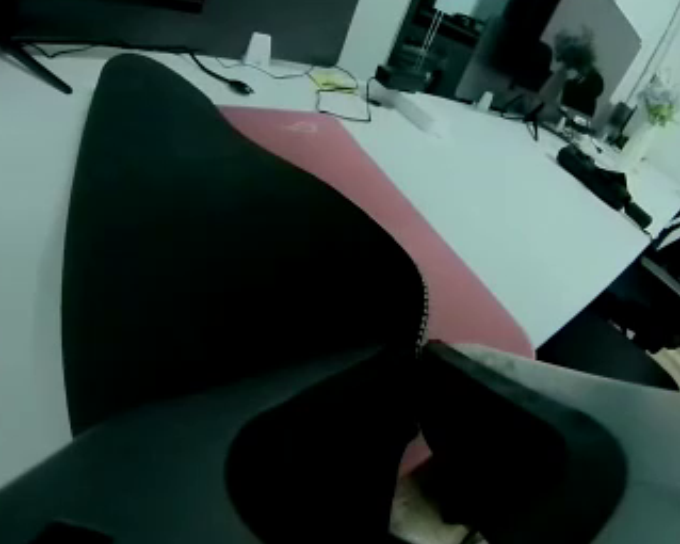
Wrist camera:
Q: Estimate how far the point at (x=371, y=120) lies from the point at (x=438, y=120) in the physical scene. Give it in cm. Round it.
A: 12 centimetres
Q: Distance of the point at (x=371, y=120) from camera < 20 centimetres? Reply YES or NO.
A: NO
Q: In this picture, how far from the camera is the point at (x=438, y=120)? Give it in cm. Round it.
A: 50 centimetres
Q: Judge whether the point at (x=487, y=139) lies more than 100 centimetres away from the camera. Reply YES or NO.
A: NO
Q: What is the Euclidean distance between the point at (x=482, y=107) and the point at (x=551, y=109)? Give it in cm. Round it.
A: 34 centimetres
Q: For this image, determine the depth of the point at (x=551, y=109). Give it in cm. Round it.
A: 86 centimetres
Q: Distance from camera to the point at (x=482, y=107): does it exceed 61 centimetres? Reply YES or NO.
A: YES
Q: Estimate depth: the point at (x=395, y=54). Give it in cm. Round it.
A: 82 centimetres
